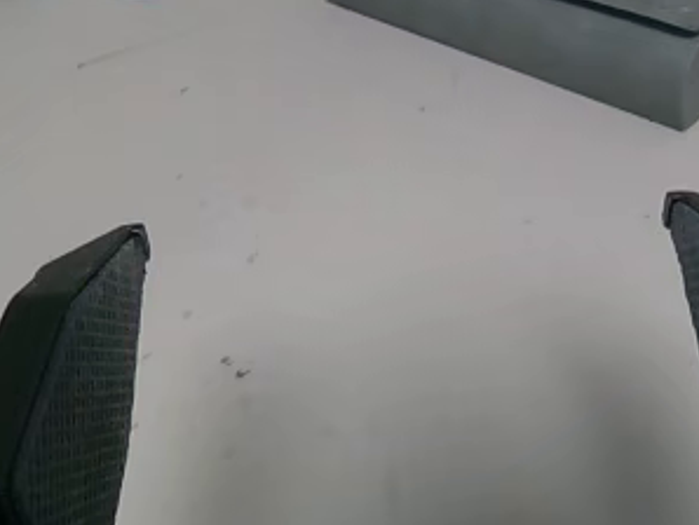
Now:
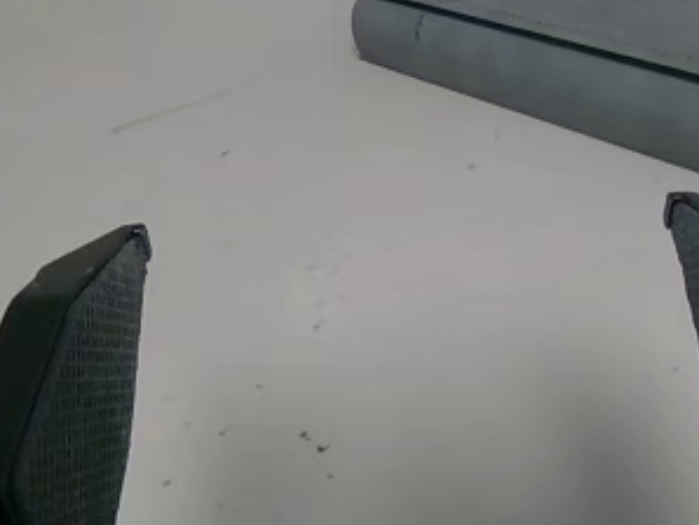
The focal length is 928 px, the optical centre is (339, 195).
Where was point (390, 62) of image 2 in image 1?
[354, 3]
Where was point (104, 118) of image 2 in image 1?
[74, 54]
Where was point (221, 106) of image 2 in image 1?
[189, 45]
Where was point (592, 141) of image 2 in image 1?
[547, 86]
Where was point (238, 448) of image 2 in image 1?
[170, 371]
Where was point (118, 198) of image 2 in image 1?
[80, 131]
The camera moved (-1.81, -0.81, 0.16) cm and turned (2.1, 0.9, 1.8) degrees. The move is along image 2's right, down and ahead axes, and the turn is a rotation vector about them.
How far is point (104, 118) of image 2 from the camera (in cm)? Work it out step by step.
Match in image 1: (74, 54)
Lens distortion: small
Corrected for the turn = (74, 54) rotated by (-2.1, -0.9, -1.8) degrees = (56, 97)
Disparity in x = 56 − 104 = -48 px
Pixels from centre = 56 − 339 = -283 px
Depth = (focal length × move right − pixels from centre × move ahead) / disparity = (928 × (-1.81) − (-283) × 0.16) / (-48) = (-1679.68 − (-45.28)) / (-48) = -1634.4 / (-48) = 34.1 cm
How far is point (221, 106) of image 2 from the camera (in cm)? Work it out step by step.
Match in image 1: (189, 45)
Lens distortion: small
Corrected for the turn = (189, 45) rotated by (-2.1, -0.9, -1.8) degrees = (171, 84)
Disparity in x = 171 − 221 = -50 px
Pixels from centre = 171 − 339 = -168 px
Depth = (focal length × move right − pixels from centre × move ahead) / disparity = (928 × (-1.81) − (-168) × 0.16) / (-50) = (-1679.68 − (-26.88)) / (-50) = -1652.8 / (-50) = 33.1 cm
